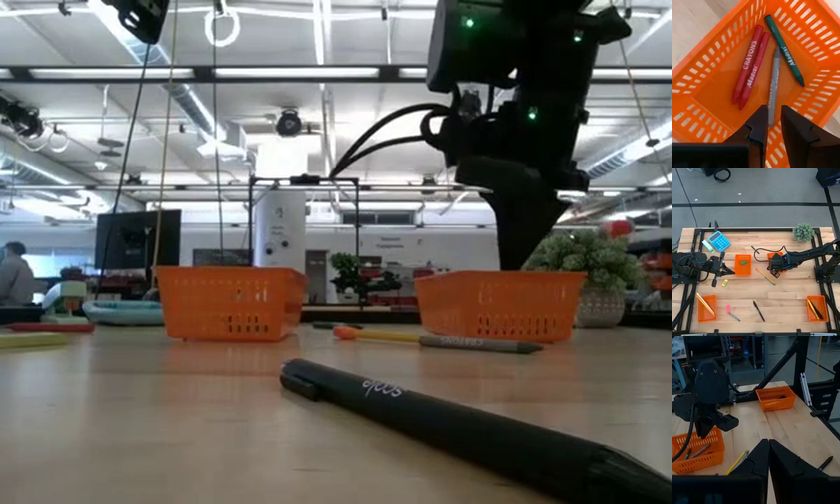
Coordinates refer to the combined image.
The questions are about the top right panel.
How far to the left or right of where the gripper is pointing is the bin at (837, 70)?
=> 6.9 centimetres right
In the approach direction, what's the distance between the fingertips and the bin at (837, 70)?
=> 5.9 centimetres
